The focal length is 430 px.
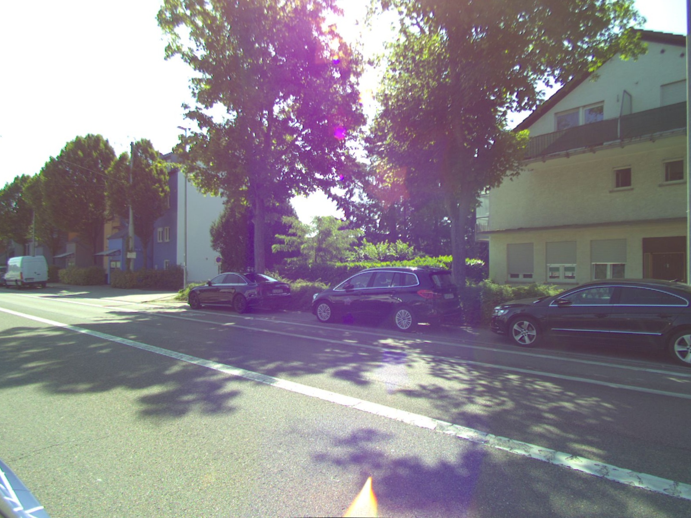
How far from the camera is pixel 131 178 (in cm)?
3116

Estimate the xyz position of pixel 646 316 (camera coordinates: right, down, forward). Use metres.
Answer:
(5.21, 0.96, 7.51)

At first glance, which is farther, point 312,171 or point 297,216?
point 297,216

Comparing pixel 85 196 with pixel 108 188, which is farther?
pixel 85 196

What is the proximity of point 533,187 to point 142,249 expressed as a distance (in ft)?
102

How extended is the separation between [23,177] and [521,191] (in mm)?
59754

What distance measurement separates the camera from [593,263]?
17.4m

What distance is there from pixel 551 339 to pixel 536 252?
1144 cm

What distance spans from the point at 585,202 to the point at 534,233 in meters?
2.34

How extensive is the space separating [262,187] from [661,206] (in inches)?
629

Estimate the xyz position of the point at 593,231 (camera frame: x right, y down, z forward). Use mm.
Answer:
(9933, -1063, 17346)

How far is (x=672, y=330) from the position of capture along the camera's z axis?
733cm

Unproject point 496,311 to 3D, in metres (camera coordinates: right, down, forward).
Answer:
(3.35, 1.14, 9.56)

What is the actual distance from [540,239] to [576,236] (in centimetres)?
147

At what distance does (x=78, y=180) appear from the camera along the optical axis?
3652 centimetres

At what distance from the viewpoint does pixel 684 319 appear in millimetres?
7232

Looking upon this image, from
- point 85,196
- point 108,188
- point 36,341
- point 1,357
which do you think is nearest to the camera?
point 1,357

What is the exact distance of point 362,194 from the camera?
3710cm

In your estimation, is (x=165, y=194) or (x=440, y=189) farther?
(x=165, y=194)

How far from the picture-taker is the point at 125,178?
106 ft

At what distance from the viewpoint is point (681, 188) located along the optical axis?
50.0 feet

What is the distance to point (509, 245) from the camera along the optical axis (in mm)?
20101

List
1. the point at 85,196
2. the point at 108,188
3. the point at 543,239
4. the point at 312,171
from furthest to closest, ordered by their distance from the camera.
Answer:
the point at 85,196, the point at 108,188, the point at 312,171, the point at 543,239
